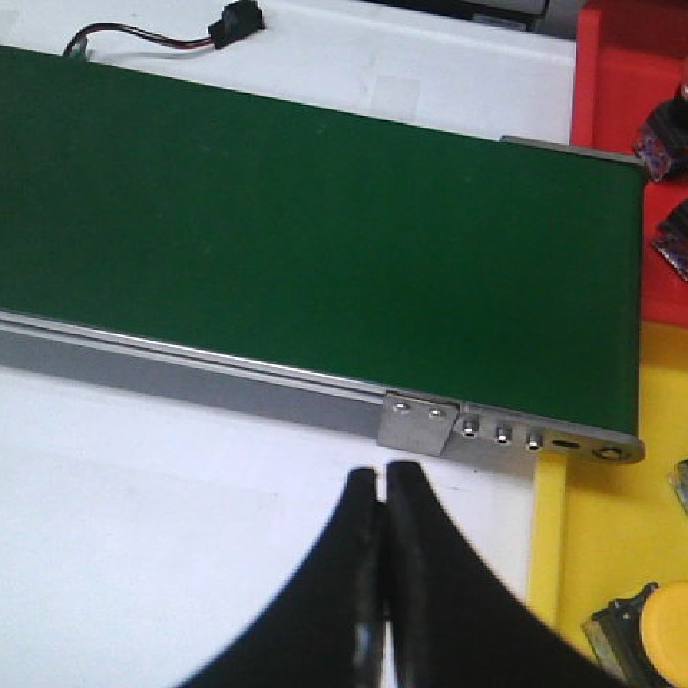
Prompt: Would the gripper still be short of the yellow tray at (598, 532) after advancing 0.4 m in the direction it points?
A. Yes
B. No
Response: B. No

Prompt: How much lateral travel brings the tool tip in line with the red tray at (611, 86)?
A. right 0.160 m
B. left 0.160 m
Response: A. right 0.160 m

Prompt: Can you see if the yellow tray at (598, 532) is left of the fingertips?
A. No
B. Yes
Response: A. No

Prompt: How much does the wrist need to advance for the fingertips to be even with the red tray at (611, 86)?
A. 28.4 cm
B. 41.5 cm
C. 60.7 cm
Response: B. 41.5 cm

